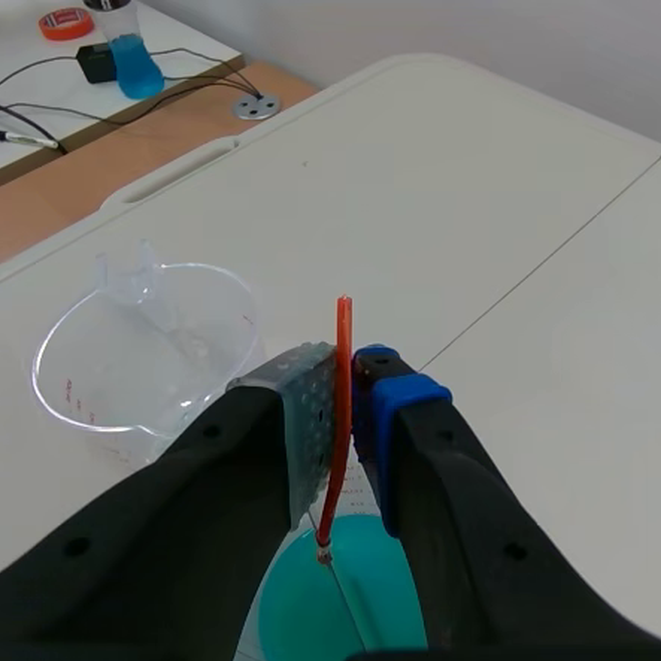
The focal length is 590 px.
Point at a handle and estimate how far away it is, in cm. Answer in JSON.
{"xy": [209, 152], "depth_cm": 47.8}
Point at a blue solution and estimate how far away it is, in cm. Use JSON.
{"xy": [141, 78], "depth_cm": 90.2}
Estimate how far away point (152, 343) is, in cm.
30.5
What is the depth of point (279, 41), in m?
0.92
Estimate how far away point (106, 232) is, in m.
0.41
